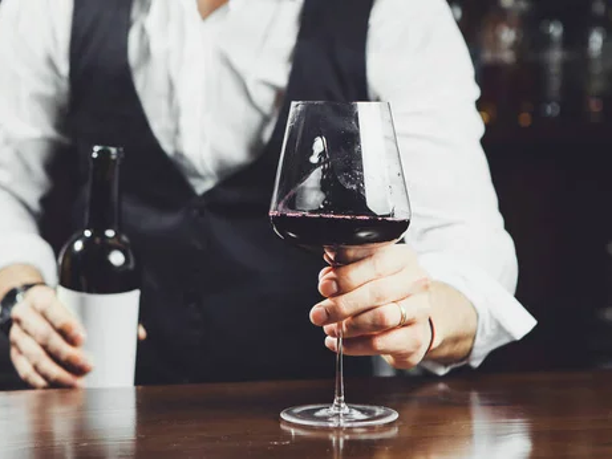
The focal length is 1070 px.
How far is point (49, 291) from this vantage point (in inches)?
58.6

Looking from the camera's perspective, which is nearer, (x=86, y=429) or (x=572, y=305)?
(x=86, y=429)

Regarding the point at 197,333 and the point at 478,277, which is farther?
the point at 197,333

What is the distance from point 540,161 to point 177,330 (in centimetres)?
102

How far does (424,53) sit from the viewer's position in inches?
72.0

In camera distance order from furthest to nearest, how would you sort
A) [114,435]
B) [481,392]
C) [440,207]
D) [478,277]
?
[440,207]
[478,277]
[481,392]
[114,435]

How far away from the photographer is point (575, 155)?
2.43m

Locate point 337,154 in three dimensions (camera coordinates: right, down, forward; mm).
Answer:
(29, -67, 960)

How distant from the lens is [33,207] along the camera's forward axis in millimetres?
1840

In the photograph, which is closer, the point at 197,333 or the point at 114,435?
the point at 114,435

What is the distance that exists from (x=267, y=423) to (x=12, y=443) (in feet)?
0.72

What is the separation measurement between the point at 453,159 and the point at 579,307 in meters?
0.79

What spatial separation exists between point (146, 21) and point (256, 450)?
1.12 metres

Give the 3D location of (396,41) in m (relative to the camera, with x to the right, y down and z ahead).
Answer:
(0.15, -0.32, 1.80)

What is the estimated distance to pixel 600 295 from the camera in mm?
2396

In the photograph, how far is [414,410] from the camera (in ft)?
3.38

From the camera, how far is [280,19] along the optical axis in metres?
1.82

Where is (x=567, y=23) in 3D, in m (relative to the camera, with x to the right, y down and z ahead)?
(0.59, -0.47, 2.39)

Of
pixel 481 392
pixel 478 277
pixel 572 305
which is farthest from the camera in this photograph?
pixel 572 305

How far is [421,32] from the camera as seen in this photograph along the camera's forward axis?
185cm

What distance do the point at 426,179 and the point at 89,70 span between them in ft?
1.92

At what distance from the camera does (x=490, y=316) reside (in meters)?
1.41

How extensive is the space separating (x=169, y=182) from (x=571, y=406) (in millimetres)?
876
